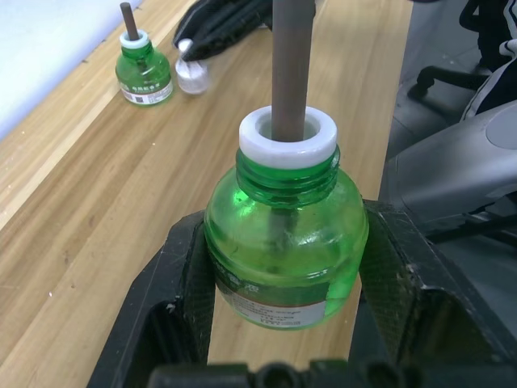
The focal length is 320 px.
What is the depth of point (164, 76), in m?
0.264
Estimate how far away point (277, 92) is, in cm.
6.3
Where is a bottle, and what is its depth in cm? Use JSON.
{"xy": [286, 221], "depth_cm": 6.9}
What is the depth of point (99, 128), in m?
0.273
